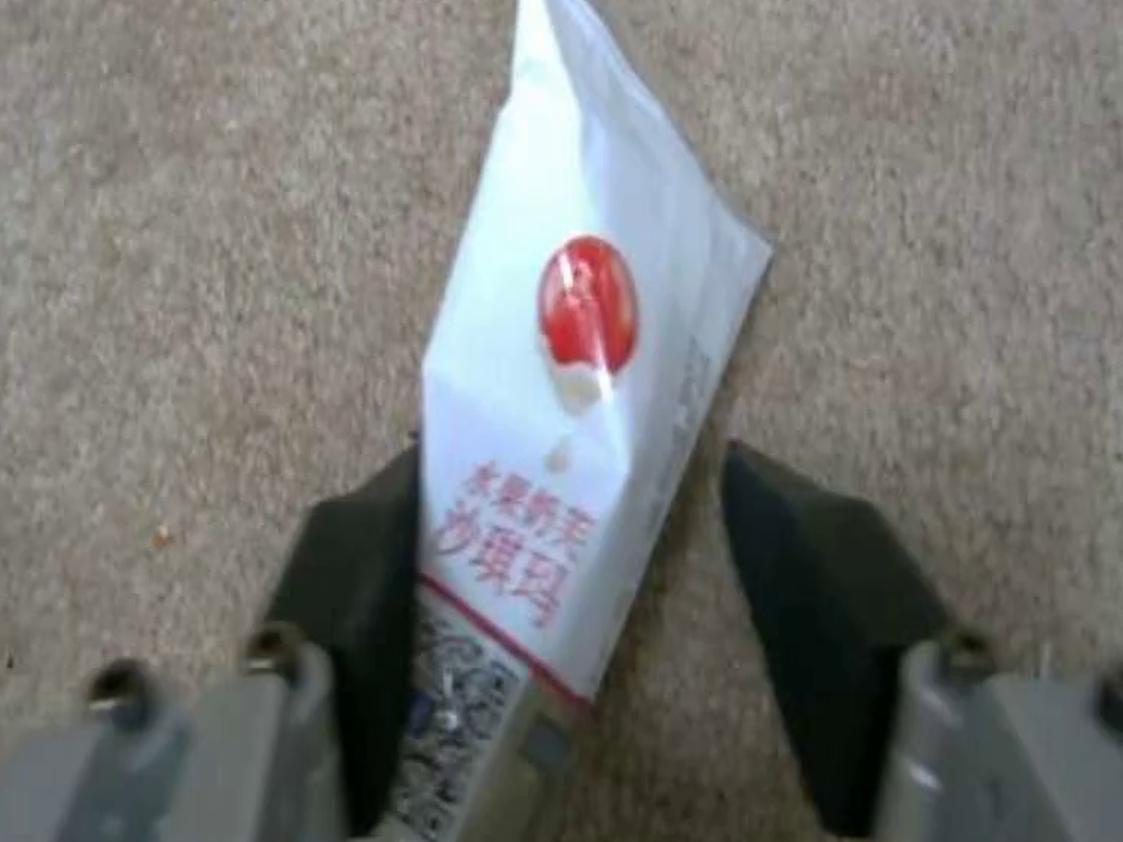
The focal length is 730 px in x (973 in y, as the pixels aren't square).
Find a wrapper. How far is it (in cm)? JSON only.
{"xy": [573, 426], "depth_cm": 10.6}
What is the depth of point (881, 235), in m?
0.140
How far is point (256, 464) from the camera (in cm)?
14.6
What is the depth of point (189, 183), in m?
0.163
